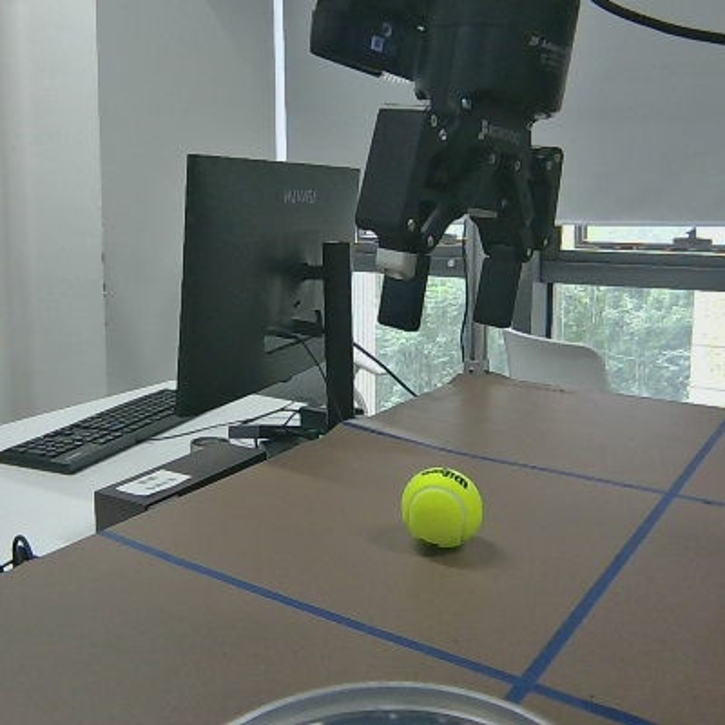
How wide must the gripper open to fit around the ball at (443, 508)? 6.8 cm.
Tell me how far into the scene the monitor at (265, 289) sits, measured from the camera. 114.9 cm.
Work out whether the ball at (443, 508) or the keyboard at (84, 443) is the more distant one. The keyboard.
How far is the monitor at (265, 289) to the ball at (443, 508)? 51.5 cm.
